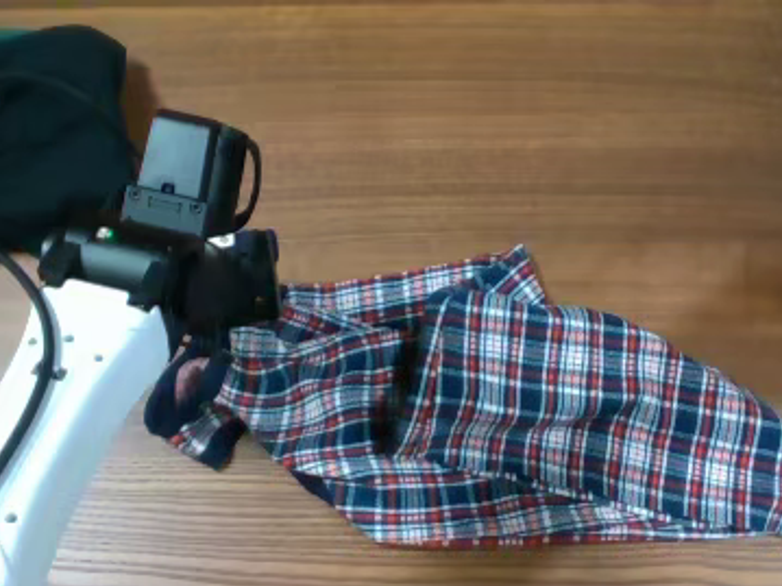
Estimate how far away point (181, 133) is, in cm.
58.3
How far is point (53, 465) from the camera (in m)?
0.46
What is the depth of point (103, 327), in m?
0.50
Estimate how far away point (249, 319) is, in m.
0.71
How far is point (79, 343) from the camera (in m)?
0.49
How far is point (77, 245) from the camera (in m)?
0.53
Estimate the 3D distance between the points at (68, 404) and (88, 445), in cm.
2.5
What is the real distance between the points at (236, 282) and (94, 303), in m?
0.19
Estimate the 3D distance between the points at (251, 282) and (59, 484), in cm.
28.0
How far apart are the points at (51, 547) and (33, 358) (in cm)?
9.4
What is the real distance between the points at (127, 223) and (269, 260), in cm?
17.5
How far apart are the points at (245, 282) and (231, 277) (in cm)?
3.9
